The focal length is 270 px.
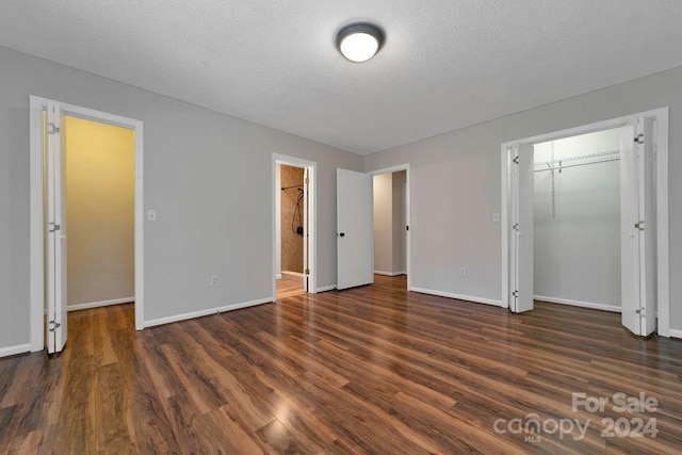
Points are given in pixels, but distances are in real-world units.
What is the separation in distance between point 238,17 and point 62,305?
2696 mm

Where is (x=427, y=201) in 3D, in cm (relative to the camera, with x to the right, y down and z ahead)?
(138, -41, 430)

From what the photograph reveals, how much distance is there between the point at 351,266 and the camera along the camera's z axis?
4738 millimetres

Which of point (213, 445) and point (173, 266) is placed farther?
point (173, 266)

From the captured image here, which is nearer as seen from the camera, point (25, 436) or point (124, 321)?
point (25, 436)

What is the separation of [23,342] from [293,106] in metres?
3.24

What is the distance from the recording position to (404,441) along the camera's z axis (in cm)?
127

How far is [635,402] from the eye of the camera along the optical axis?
1545 millimetres

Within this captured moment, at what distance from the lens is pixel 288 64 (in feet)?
7.75

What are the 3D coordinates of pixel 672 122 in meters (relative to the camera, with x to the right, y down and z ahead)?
(3.03, -0.96, 2.48)

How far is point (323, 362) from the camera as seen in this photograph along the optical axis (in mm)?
2047

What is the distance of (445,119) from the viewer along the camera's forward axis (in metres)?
3.60

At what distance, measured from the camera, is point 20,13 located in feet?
5.93

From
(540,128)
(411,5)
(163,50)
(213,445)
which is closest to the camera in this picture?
(213,445)

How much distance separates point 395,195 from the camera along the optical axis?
624 cm

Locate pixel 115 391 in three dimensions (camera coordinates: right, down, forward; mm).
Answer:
(-1398, 1018, 1681)

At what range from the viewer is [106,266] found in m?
3.69

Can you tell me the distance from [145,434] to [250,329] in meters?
1.43

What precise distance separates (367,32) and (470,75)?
47.2 inches

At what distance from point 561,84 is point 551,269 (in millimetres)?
2370

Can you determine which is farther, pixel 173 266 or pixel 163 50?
pixel 173 266

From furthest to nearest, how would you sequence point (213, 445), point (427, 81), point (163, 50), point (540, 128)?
1. point (540, 128)
2. point (427, 81)
3. point (163, 50)
4. point (213, 445)

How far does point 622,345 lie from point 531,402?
1506mm
